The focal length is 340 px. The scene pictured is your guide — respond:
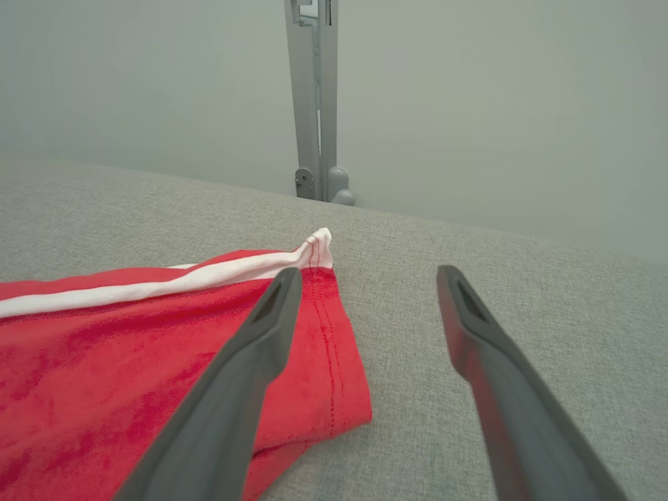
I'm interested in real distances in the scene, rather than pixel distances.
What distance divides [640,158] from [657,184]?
0.058 meters

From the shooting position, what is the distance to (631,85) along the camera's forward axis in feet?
1.381

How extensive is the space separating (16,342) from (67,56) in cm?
69.0

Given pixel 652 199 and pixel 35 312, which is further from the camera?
pixel 652 199

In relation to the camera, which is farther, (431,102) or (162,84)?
(162,84)

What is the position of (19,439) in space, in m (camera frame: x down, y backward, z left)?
(0.085, -0.156, 0.142)

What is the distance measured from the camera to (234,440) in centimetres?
6.6

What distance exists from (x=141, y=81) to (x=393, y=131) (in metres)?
0.462

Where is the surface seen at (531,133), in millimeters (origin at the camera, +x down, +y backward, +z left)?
(-178, -500, -301)

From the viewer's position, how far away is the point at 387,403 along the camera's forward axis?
189 millimetres

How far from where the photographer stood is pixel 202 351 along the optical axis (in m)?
0.196

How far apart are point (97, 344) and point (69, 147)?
2.632ft

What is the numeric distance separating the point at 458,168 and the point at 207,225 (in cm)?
43.4

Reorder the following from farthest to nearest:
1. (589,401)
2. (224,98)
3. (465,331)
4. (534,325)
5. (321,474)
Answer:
(224,98), (534,325), (589,401), (321,474), (465,331)

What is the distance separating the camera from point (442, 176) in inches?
23.28

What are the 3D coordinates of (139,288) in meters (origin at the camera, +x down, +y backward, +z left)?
(0.022, -0.207, 0.113)

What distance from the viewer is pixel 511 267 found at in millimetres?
278

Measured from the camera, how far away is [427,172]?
59.5 cm

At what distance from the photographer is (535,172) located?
1.760 ft

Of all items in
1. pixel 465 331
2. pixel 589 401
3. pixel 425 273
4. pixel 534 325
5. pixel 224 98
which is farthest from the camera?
pixel 224 98

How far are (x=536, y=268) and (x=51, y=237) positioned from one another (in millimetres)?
404

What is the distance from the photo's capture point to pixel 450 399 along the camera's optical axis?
0.191 m
